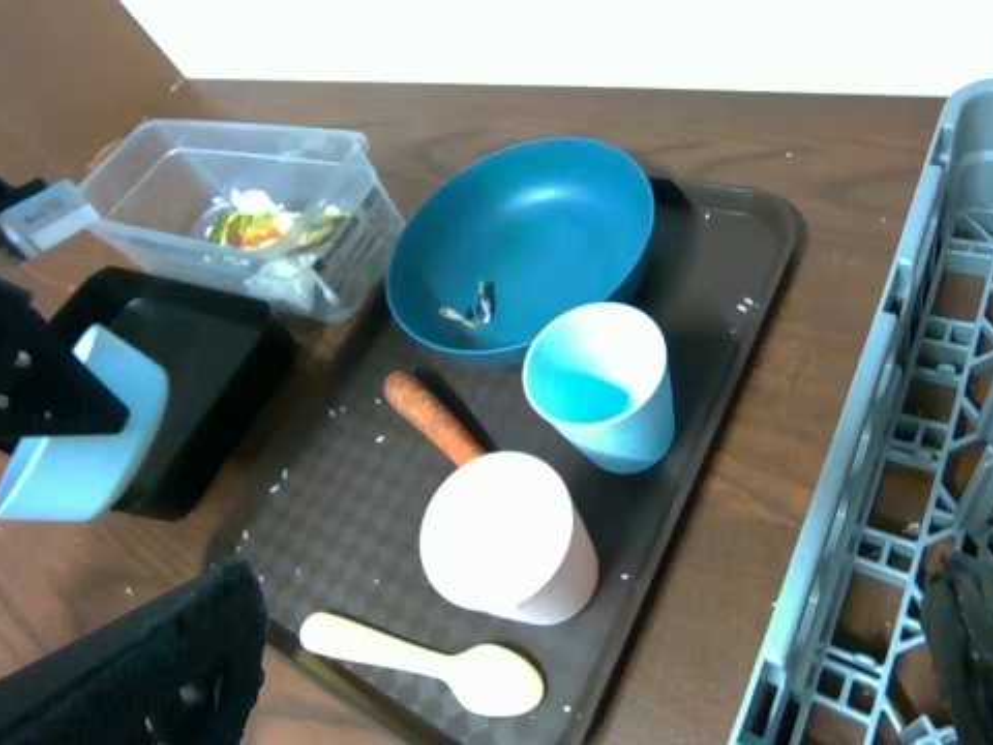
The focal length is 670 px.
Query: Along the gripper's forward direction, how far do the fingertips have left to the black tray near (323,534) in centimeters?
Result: 28.6 cm.
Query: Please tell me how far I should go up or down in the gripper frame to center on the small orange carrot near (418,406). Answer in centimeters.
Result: Down: 13.8 cm.
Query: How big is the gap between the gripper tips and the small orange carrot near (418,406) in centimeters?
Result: 37.0 cm.
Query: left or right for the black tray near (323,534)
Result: Left.
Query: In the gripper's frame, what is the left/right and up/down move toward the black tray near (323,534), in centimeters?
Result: Left: 17.3 cm, down: 21.4 cm.
